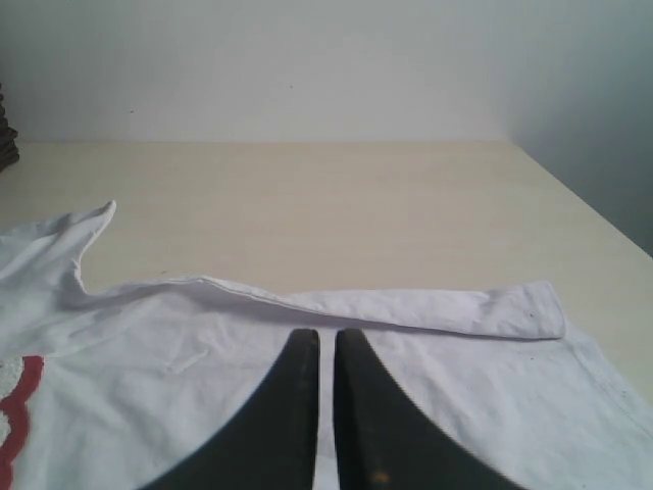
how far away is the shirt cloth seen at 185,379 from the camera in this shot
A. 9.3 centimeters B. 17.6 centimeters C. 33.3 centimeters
C. 33.3 centimeters
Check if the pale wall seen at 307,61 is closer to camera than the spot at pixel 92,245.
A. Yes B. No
B. No
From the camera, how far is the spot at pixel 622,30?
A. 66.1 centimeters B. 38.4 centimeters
A. 66.1 centimeters
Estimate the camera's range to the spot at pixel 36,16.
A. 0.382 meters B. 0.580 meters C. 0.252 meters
B. 0.580 meters
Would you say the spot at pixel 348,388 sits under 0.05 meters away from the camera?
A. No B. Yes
A. No
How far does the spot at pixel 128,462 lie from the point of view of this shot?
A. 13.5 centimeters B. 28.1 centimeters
B. 28.1 centimeters
